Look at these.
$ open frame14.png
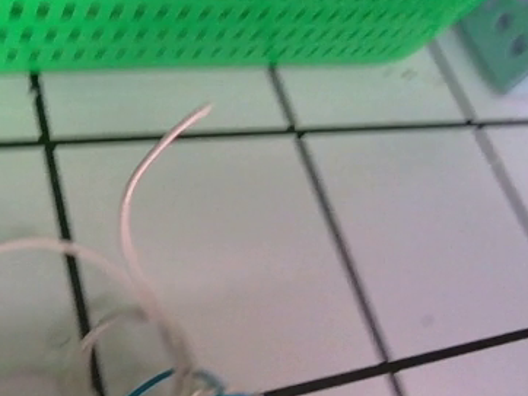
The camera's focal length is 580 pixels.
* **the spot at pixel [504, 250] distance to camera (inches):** 10.0
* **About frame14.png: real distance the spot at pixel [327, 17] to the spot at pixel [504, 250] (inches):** 4.8
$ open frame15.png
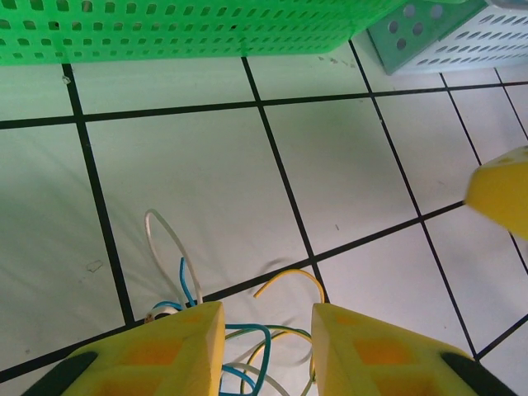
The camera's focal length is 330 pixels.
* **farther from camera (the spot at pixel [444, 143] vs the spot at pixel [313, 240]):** spot at pixel [444, 143]
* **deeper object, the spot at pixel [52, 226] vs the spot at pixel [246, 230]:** spot at pixel [246, 230]
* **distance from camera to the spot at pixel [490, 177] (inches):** 4.7
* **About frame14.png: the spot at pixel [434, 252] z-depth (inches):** 9.4
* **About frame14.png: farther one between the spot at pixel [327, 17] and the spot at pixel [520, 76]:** spot at pixel [520, 76]
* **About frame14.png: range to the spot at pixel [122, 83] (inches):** 8.7
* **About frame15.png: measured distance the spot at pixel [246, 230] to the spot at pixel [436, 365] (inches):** 4.8
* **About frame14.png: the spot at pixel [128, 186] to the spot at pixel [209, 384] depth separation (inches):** 1.1
